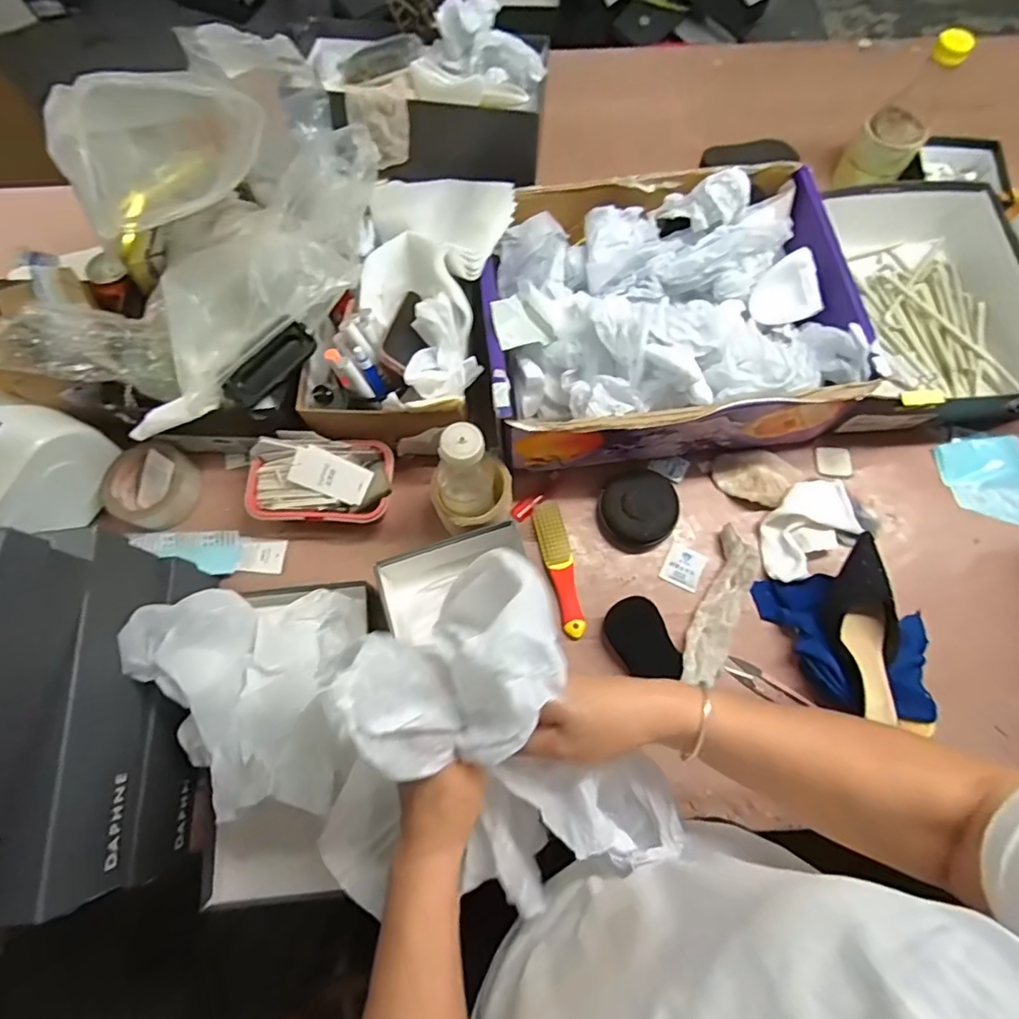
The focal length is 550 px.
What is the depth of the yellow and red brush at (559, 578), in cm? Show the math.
Edge pixels: (542, 502), (580, 638)
Actual size across the line of sight: about 16.6 cm
Size in the image = sqrt((580 - 542)^2 + (638 - 502)^2) = 141 px
Depth = focal length * actual size / size in the image = 550 * 16.6 / 141 = 64.8 cm
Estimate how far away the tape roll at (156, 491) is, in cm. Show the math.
Edge pixels: (100, 488), (201, 488)
Actual size across the line of sight: about 12.6 cm
Size in the image = 201 - 100 = 101 px
Depth = focal length * actual size / size in the image = 550 * 12.6 / 101 = 68.6 cm
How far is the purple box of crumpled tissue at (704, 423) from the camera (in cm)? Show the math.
Edge pixels: (483, 327), (874, 330)
Actual size across the line of sight: about 46.8 cm
Size in the image = sqrt((874 - 483)^2 + (330 - 327)^2) = 391 px
Depth = focal length * actual size / size in the image = 550 * 46.8 / 391 = 65.8 cm
